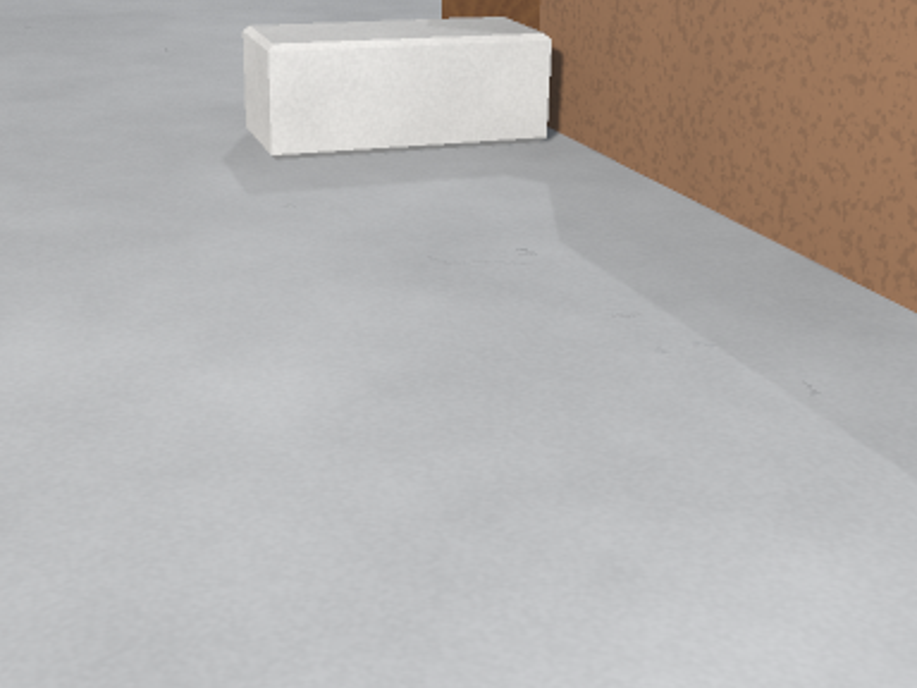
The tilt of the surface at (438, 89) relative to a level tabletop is 90°.
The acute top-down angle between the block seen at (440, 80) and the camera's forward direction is 69°.
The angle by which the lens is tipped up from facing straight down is 67°.
